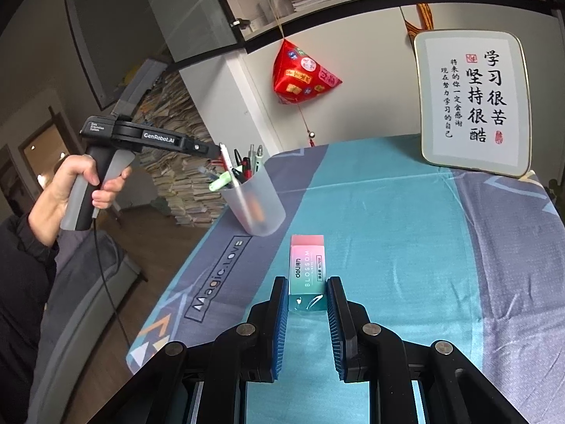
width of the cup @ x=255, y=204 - 7.1 cm.
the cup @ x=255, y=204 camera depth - 33.5 cm.
